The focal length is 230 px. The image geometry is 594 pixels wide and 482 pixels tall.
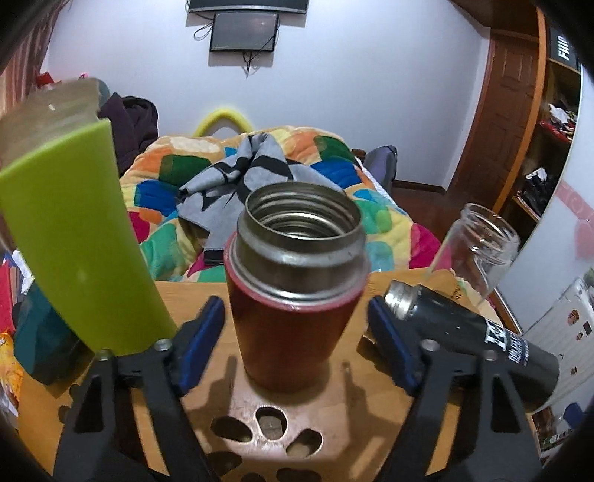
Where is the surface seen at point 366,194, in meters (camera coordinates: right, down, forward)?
(0.188, -0.122, 0.592)

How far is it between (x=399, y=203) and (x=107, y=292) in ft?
6.484

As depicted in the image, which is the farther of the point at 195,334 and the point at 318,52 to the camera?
the point at 318,52

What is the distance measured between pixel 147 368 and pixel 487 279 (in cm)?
22.6

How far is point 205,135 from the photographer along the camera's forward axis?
138.1 centimetres

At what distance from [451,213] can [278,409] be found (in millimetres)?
2304

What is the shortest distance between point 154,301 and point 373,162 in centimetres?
172.6

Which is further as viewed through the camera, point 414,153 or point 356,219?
point 414,153

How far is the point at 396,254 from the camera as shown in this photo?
437 millimetres

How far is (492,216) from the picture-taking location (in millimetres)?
149

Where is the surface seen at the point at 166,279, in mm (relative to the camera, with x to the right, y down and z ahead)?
(-223, 66, 338)

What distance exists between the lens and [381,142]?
168.0 centimetres

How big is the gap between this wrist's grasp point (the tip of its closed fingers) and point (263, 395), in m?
0.077

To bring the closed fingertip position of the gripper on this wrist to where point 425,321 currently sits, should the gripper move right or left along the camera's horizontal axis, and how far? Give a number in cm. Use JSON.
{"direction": "right", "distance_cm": 8.5}

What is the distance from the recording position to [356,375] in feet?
0.490

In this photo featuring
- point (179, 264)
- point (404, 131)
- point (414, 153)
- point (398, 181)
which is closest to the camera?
point (179, 264)

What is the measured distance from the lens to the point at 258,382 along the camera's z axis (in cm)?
13.4

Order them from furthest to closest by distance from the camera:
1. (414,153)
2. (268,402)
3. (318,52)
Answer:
1. (414,153)
2. (318,52)
3. (268,402)

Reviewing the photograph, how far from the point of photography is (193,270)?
322mm

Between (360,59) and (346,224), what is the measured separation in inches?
68.46

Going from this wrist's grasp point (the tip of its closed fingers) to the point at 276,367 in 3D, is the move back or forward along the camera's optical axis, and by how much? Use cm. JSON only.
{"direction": "back", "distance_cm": 2.7}

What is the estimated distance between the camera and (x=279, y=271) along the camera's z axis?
70 millimetres

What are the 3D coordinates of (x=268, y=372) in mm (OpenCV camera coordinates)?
(-16, 74, 111)

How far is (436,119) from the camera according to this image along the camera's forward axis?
1569 mm

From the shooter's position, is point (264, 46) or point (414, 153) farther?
point (414, 153)

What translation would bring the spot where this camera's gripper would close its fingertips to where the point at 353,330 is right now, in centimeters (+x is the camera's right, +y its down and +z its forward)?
(4.9, 4.4, 5.3)

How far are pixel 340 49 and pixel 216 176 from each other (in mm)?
1447
